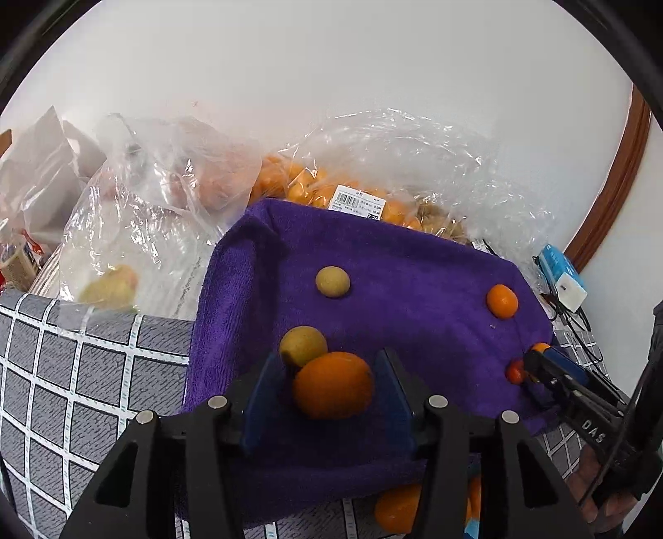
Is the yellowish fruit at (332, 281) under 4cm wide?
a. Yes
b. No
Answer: a. Yes
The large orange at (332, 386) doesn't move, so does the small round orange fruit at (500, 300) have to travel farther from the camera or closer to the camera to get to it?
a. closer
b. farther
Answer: a. closer
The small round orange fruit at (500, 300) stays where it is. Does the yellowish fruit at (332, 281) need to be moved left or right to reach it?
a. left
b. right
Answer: b. right
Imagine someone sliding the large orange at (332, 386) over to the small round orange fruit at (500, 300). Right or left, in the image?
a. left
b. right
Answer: b. right
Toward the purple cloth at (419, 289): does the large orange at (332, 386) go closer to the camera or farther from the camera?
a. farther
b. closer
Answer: a. farther
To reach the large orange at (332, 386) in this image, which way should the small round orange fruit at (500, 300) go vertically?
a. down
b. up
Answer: a. down
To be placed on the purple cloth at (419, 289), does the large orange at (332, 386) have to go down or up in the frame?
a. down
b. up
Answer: b. up
